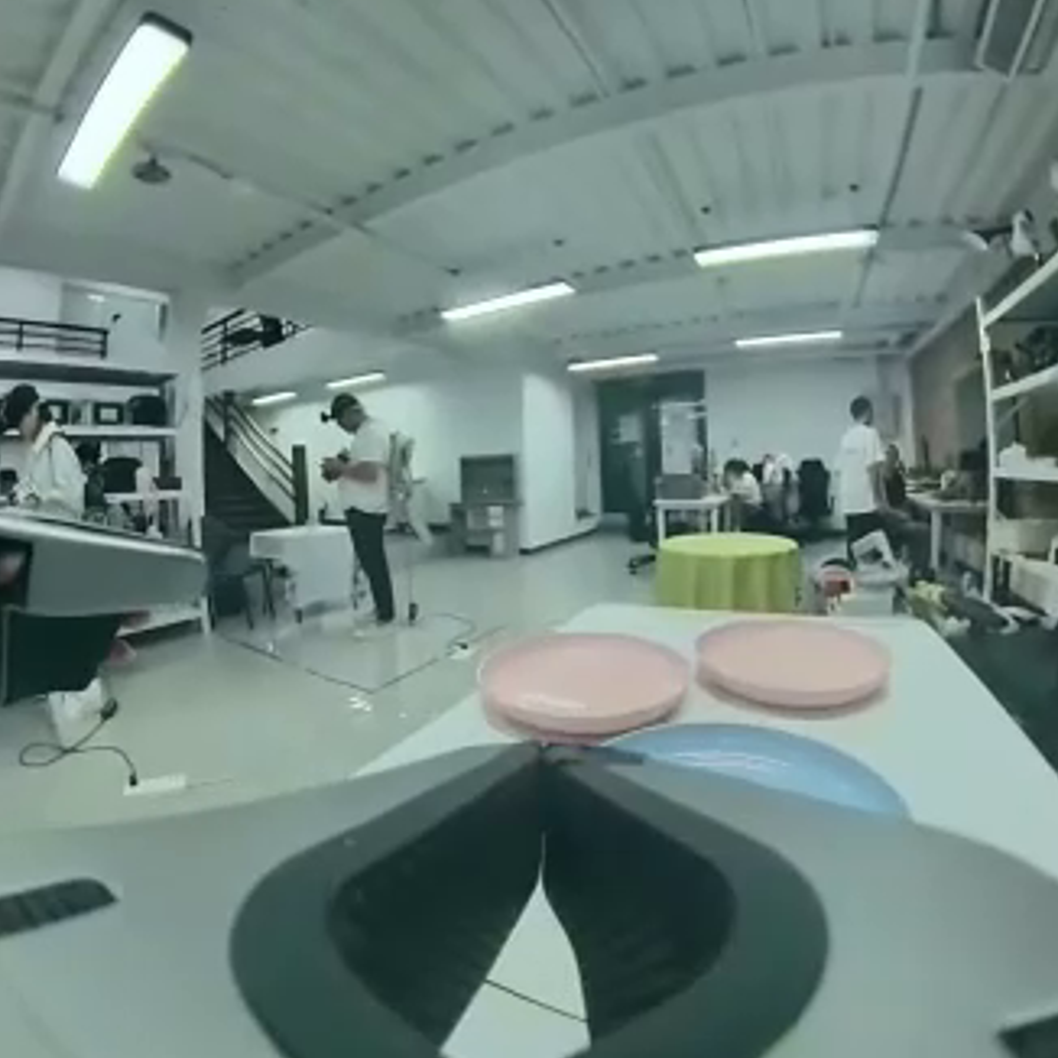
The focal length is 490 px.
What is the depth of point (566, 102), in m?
2.068
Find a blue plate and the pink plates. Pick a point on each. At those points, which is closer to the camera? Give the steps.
Blue plate: pixel (783, 764), depth ≈ 35.6 cm
Pink plates: pixel (589, 683), depth ≈ 57.1 cm
Depths: 35.6 < 57.1
Closer to the camera: blue plate
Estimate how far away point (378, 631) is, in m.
3.256
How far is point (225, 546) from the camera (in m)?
3.439
